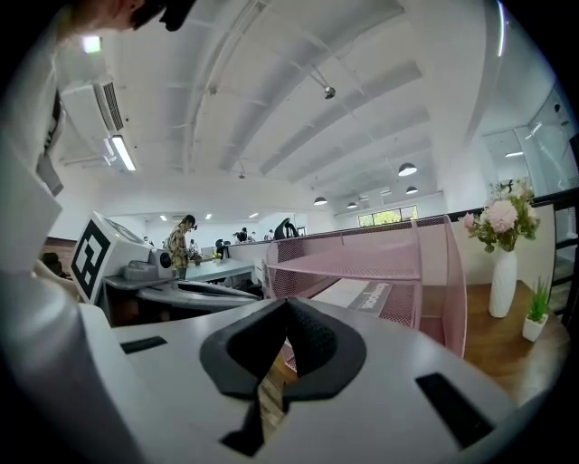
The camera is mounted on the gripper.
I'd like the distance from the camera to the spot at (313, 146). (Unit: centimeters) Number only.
375

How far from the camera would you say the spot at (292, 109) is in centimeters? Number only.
244

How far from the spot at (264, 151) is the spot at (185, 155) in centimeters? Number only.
227

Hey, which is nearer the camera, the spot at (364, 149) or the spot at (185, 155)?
spot at (185, 155)

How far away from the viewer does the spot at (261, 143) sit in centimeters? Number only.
345

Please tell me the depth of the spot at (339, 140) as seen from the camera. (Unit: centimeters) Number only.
341

